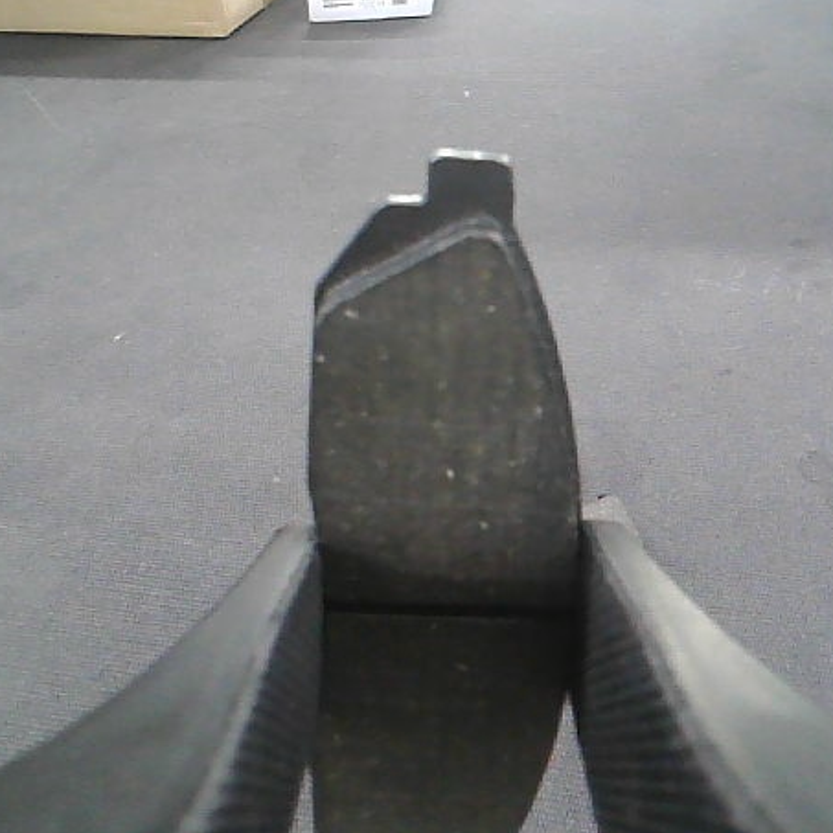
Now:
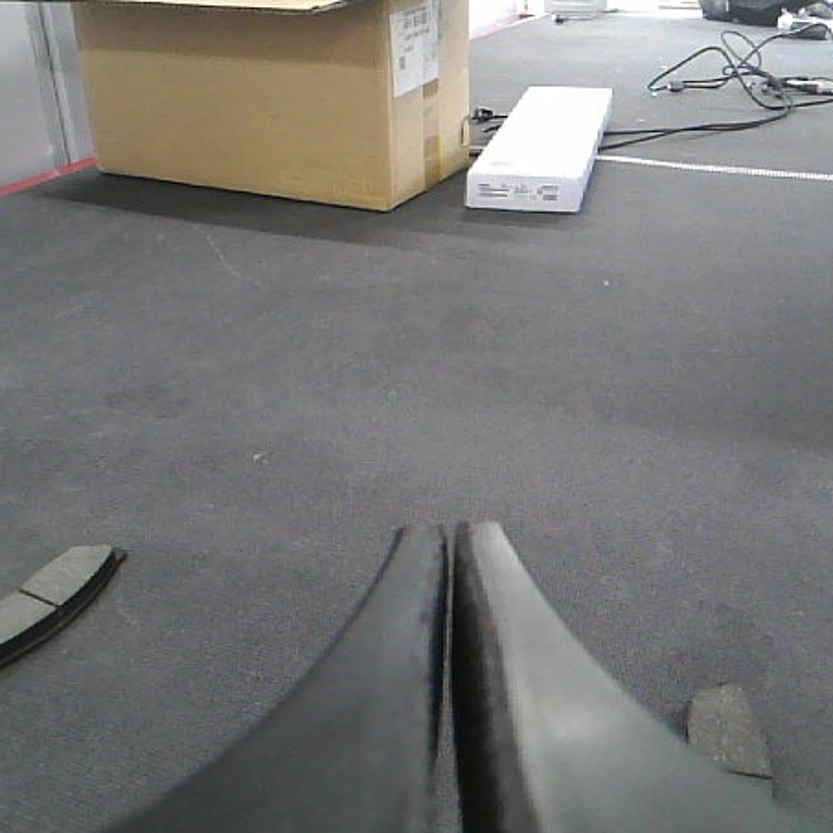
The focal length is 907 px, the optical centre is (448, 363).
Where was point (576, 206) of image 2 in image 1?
[428, 8]
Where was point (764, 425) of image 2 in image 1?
[631, 228]
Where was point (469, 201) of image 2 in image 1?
[313, 15]
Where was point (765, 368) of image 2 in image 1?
[631, 167]
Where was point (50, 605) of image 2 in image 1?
out of view
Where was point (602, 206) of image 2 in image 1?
[456, 5]
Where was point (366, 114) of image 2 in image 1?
out of view
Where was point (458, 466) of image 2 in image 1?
hidden
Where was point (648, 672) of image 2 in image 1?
hidden
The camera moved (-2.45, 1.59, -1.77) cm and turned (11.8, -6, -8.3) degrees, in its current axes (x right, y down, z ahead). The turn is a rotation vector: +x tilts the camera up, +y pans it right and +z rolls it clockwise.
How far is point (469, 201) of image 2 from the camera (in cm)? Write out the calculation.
In image 1: (313, 15)
Lens distortion: small
Without the rotation = (313, 15) rotated by (-11.8, 6, 8.3) degrees = (449, 210)
Disparity in x = 449 − 469 = -20 px
Pixels from centre = 449 − 448 = 1 px
Depth = (focal length × move right − pixels from centre × move ahead) / disparity = (907 × (-2.45) − 1 × (-1.77)) / (-20) = (-2222.15 − (-1.77)) / (-20) = -2220.38 / (-20) = 111.0 cm
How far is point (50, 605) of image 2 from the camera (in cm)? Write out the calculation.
In image 1: out of view, so can't triangulate
Depth ≈ 47.1 cm
